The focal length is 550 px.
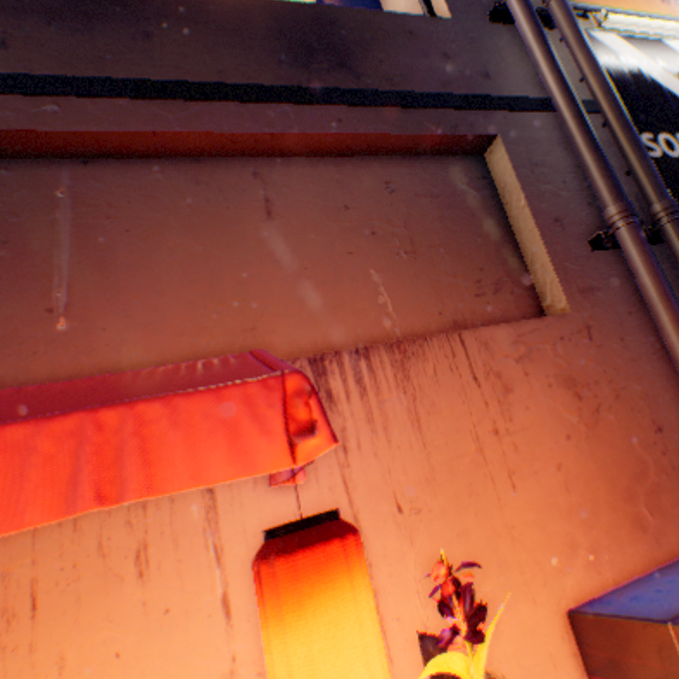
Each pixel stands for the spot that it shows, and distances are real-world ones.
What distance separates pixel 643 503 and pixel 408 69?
12.1 feet

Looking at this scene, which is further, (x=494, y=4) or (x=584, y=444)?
(x=494, y=4)

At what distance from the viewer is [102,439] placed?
2.05 metres

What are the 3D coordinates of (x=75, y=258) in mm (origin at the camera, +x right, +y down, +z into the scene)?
(-1546, -515, 3509)

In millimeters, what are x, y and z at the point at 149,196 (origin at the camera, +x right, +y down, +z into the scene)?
(-1228, -969, 3747)

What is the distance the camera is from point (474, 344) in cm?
361

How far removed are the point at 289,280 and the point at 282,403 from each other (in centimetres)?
171

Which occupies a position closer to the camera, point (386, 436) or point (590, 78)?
point (386, 436)

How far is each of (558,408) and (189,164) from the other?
302cm

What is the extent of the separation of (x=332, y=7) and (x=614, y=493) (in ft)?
14.1

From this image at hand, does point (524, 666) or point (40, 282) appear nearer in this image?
point (524, 666)

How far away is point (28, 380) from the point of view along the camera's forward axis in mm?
3247

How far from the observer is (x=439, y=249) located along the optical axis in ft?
13.6

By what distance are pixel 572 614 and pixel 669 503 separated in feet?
3.49

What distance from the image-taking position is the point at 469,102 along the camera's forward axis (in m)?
4.39

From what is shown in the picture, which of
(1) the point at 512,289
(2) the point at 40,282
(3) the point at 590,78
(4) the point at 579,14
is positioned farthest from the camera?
(4) the point at 579,14

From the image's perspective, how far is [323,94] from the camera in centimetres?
403

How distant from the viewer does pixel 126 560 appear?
111 inches

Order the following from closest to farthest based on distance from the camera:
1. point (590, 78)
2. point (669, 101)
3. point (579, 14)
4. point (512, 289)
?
point (512, 289)
point (590, 78)
point (669, 101)
point (579, 14)

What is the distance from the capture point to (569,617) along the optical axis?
10.4 ft

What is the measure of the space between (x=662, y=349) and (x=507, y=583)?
212 cm

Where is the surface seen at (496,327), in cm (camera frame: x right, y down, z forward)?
(109, -9, 370)

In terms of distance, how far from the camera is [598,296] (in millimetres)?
4004
